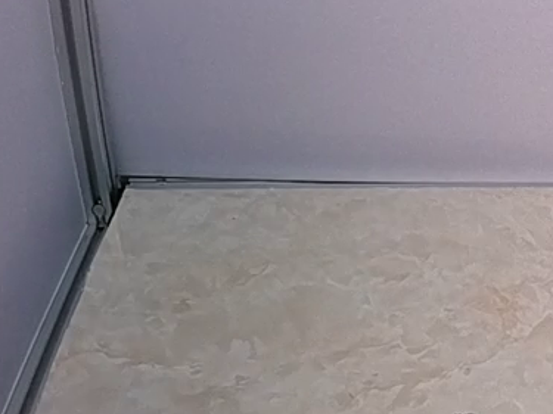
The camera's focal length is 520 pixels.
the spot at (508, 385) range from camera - 283 millimeters
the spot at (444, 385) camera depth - 286 millimeters
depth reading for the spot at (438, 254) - 394 millimeters
